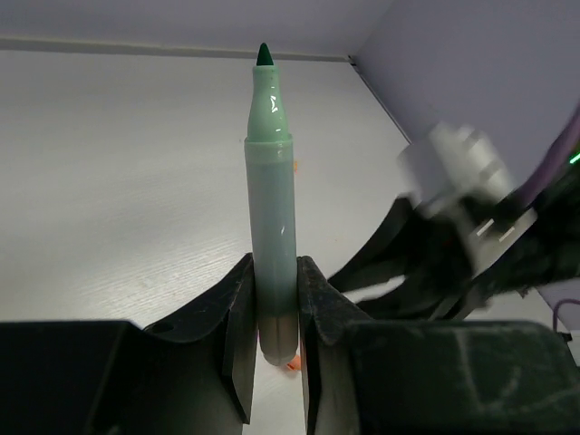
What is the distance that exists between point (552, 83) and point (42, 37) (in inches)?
34.80

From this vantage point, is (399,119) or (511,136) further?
(399,119)

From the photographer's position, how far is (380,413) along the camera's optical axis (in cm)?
3.0

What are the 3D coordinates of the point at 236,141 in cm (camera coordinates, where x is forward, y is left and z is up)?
(57.8, 9.2, 13.2)

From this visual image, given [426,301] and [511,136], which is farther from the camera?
[511,136]

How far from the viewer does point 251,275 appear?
0.12m

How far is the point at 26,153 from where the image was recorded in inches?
15.98

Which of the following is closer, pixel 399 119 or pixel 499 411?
pixel 499 411

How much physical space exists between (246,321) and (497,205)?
0.470 ft

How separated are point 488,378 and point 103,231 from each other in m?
0.44

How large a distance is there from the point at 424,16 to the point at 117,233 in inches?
32.19

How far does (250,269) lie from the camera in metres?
0.12

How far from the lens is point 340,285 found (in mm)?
279

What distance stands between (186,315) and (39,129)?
0.47 meters

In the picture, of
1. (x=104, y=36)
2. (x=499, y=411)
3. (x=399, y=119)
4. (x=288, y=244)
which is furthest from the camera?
(x=399, y=119)

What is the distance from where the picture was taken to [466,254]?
19.4cm

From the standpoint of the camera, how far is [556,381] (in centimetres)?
3.3

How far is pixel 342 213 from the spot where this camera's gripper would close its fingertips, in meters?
0.47

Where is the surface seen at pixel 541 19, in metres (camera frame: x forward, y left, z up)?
(0.664, -0.470, 0.384)

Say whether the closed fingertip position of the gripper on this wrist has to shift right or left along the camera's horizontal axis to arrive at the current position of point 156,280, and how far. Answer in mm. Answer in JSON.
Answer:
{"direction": "left", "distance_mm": 150}

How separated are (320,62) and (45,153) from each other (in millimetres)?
641

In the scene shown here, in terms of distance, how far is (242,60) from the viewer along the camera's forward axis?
70.2 centimetres

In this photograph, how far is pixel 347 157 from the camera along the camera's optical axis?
0.70 meters

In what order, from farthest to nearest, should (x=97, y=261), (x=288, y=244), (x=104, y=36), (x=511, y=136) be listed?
(x=511, y=136) > (x=104, y=36) > (x=97, y=261) > (x=288, y=244)

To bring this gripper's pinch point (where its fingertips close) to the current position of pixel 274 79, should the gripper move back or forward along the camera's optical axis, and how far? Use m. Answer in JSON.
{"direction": "back", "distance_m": 0.045}

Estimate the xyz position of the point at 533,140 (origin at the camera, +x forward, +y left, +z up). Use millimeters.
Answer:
(723, -496, 168)

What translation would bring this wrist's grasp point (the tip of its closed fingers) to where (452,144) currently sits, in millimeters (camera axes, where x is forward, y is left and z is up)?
(18, -82, 53)
